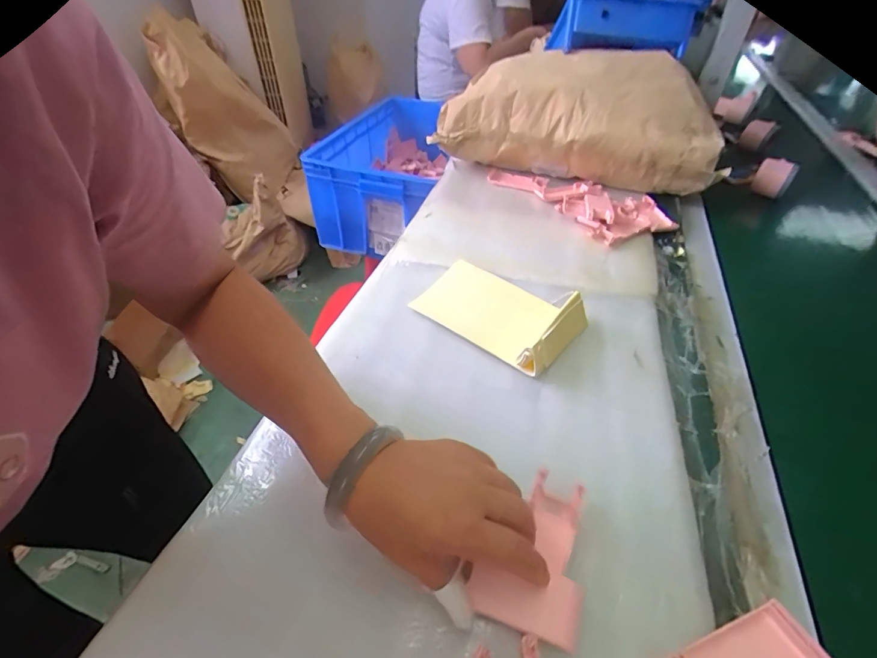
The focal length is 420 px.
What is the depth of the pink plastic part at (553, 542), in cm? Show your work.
Endpoints: (542, 468), (544, 641)
Physical size ~ 12.4 cm
Size in the image = sqrt((544 - 542)**2 + (641 - 468)**2) = 173 px
Depth = focal length * physical size / size in the image = 420 * 12.4 / 173 = 30.1 cm
